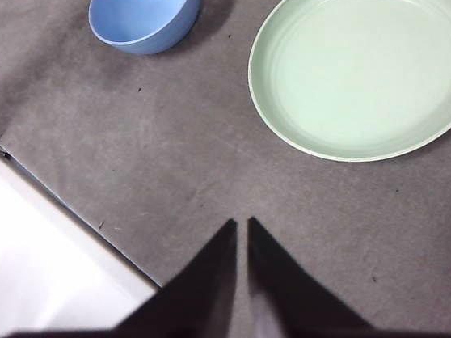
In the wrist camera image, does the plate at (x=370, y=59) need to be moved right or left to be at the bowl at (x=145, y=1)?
Left.
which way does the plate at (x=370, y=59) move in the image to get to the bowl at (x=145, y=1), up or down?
Up.
